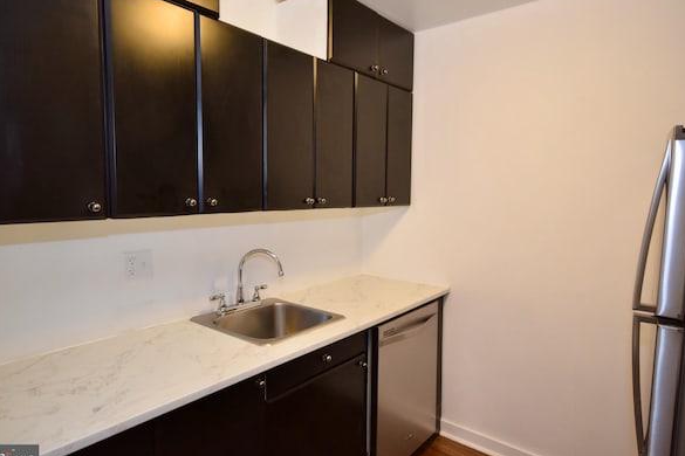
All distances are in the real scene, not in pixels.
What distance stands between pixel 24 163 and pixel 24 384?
680 mm

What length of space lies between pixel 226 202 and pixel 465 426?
195 centimetres

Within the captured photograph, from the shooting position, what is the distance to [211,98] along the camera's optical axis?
1.47 m

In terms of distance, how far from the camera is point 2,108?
997mm

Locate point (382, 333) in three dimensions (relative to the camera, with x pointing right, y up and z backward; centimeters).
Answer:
(19, -50, -195)

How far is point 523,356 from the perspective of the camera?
224 cm

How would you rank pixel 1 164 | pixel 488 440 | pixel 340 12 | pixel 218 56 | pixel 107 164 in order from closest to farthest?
1. pixel 1 164
2. pixel 107 164
3. pixel 218 56
4. pixel 340 12
5. pixel 488 440

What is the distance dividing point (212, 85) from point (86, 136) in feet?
1.59

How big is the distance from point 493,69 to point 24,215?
2.20 m

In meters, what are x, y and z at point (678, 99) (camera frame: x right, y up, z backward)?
(1.43, 0.55, -1.78)

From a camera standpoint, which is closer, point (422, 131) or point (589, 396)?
point (589, 396)

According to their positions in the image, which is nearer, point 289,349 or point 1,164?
point 1,164

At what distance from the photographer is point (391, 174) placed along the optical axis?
2.42 meters

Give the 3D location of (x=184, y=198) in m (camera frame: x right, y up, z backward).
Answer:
(-0.55, 0.10, -1.41)

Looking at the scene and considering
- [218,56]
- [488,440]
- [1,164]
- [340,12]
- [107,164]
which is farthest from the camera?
[488,440]

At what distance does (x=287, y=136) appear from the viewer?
70.0 inches

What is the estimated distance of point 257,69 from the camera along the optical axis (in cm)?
163

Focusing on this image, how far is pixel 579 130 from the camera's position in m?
2.02

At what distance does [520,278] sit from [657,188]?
0.97 metres

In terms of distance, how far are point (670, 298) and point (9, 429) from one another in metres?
1.91

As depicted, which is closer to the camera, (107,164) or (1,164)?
(1,164)

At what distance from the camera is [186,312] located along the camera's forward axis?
72.9 inches

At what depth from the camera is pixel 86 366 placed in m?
1.35
